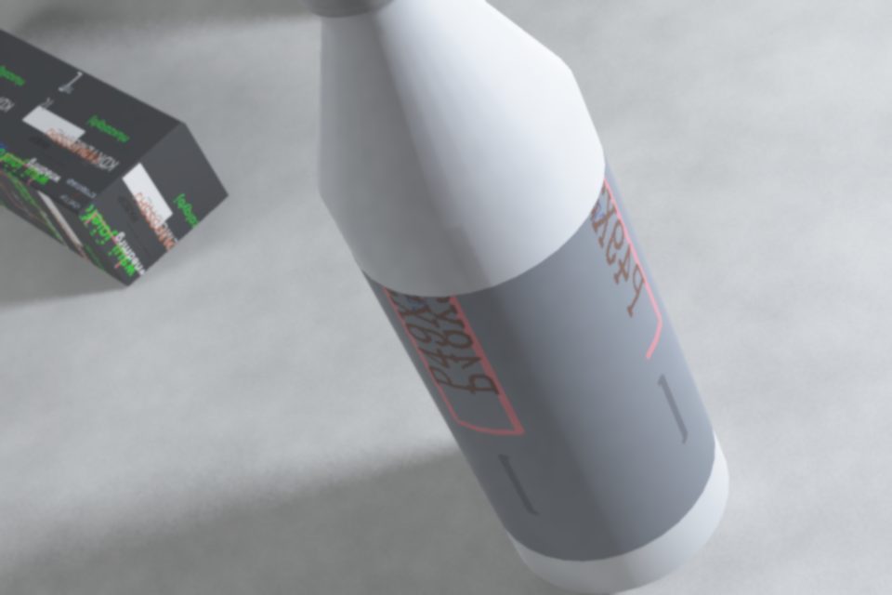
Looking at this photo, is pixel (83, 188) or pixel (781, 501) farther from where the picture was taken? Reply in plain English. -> Between pixel (781, 501) and pixel (83, 188), the one that lies farther from the camera is pixel (83, 188).
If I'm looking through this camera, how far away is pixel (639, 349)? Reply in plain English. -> In camera coordinates, pixel (639, 349) has a depth of 41.5 centimeters.
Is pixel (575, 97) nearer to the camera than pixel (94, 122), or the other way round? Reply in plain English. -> In the depth comparison of pixel (94, 122) and pixel (575, 97), the closer one is pixel (575, 97).
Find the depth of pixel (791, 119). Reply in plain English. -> The camera is separated from pixel (791, 119) by 55.7 centimeters.
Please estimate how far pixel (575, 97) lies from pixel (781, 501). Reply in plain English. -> The straight-line distance between pixel (575, 97) and pixel (781, 501) is 13.7 centimeters.
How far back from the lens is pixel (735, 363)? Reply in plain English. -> Seen from the camera, pixel (735, 363) lies at a depth of 49.9 centimeters.
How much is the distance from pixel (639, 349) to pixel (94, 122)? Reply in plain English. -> A straight line from pixel (639, 349) to pixel (94, 122) would be 27.7 centimeters long.
